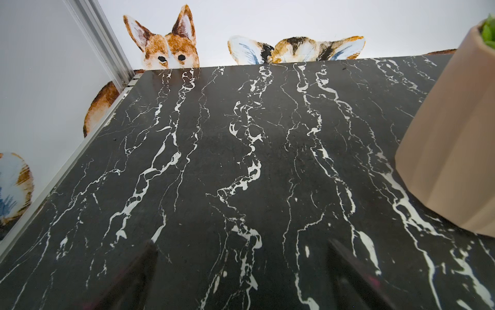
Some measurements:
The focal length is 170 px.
Looking down the gripper's axis, how far ahead of the tips is the plant pot at (446, 152) (centimeters)? Digits only. 5
How far must the arm move sideways so the gripper is aligned with the plant pot at (446, 152) (centimeters)? Digits only. Use signs: + is right. 15
Tool frame: the plant pot at (446, 152)'s up/down offset from the tool axis (centimeters)? Digits only. Count down as positive. -3
